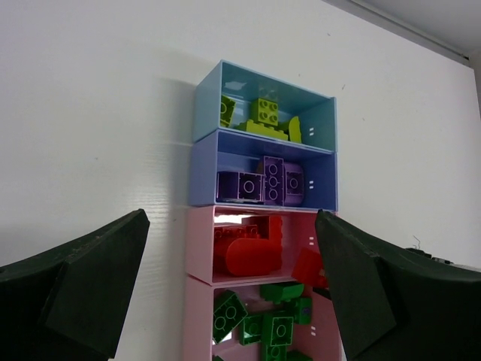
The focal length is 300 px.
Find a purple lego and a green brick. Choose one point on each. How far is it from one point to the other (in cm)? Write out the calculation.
Purple lego: pixel (236, 186), depth ≈ 32.5 cm
Green brick: pixel (274, 292), depth ≈ 34.7 cm
Gap across the image ≈ 13.4 cm
Depth gap = 34.7 − 32.5 = 2.2 cm
Straight-line distance = √(gap across the image² + depth gap²) = √(13.4² + 2.2²) = 13.6 cm
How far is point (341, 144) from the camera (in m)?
0.487
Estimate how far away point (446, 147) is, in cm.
67.4
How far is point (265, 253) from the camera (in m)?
0.315
